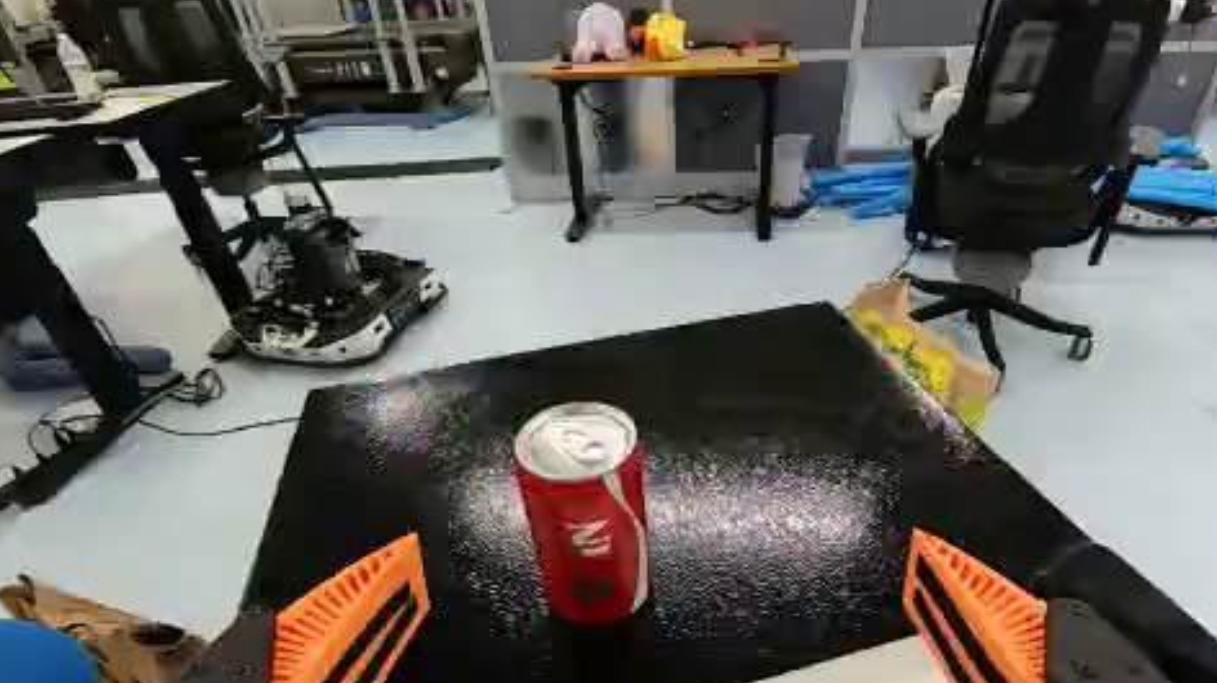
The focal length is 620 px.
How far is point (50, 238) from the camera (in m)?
3.226
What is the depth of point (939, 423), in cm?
43.0
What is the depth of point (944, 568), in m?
0.157
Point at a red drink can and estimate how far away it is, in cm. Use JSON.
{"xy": [586, 516], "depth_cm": 26.3}
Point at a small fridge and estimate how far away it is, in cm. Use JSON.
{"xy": [787, 444], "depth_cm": 41.9}
